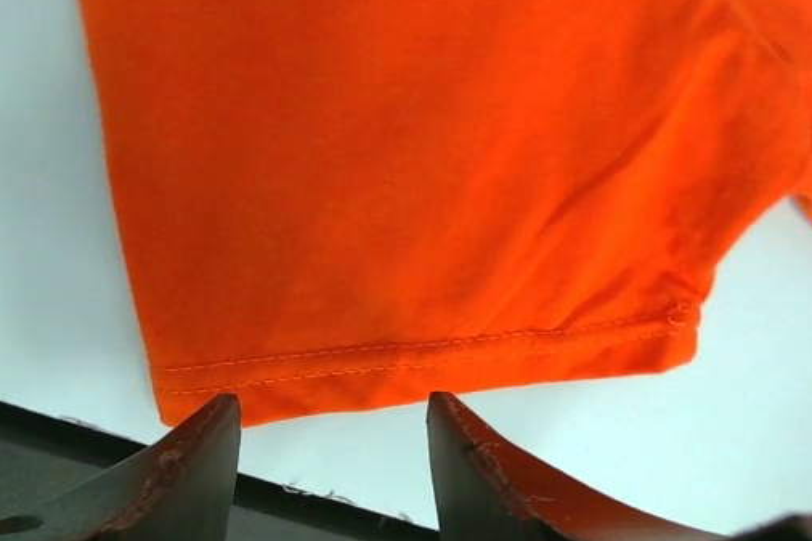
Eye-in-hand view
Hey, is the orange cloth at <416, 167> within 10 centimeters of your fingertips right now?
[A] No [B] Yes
B

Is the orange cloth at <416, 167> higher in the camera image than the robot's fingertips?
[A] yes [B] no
A

